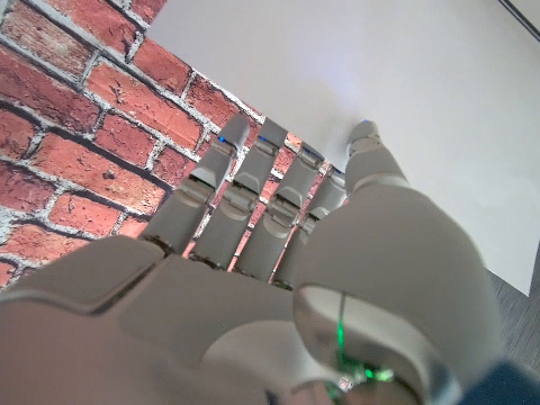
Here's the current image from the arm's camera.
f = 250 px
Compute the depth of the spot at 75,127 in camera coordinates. 416 millimetres
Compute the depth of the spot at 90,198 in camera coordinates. 438 millimetres
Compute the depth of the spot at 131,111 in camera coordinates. 446 millimetres
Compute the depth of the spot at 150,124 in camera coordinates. 461 millimetres
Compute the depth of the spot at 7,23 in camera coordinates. 371 millimetres
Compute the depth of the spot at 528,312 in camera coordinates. 1097 millimetres
